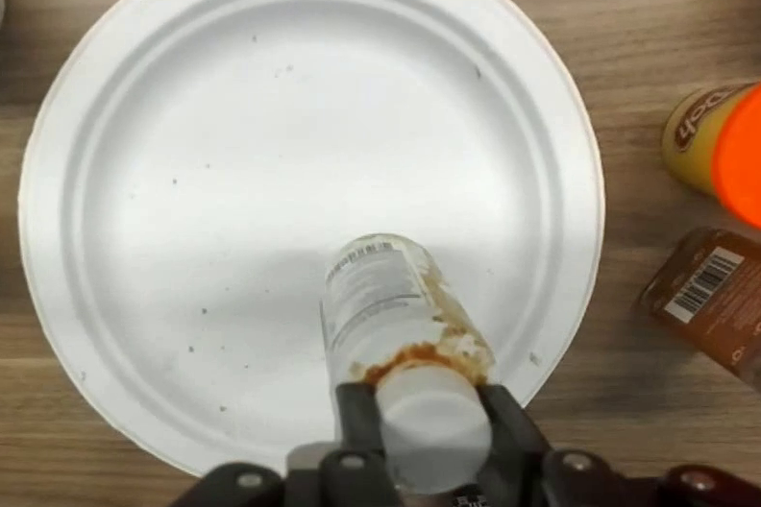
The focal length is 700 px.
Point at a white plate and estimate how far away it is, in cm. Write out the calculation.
Position in the image: (275, 167)
Opposite edges: (19, 230), (603, 230)
Apparent span = 603 − 19 = 584 px
Real span ≈ 21.6 cm
Depth = focal length × real span ÷ apparent span = 700 × 21.6 ÷ 584 = 25.9 cm
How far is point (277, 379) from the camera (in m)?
0.306
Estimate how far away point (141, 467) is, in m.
0.324
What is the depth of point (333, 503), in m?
0.113
